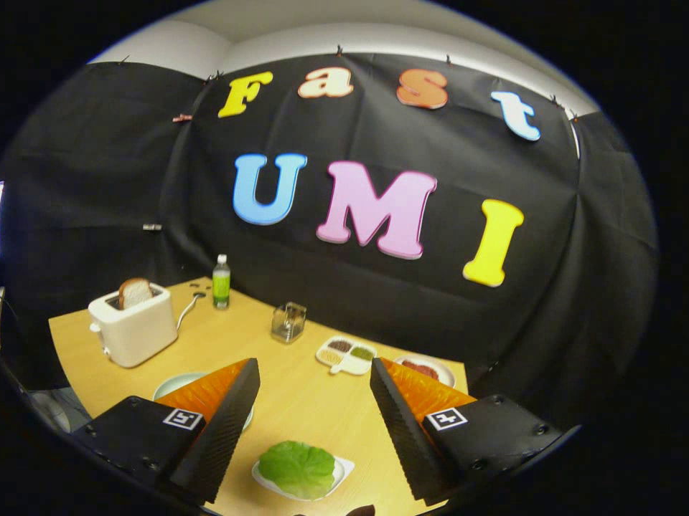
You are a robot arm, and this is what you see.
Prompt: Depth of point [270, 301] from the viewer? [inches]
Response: 34.3 inches

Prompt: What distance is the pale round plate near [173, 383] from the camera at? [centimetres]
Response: 31.4 centimetres

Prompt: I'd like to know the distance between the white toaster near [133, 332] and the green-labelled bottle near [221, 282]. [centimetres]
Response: 39.3 centimetres

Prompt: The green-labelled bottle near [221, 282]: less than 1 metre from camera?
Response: yes

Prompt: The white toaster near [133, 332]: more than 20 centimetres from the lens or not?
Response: yes

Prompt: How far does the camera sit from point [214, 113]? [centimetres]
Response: 80.6 centimetres

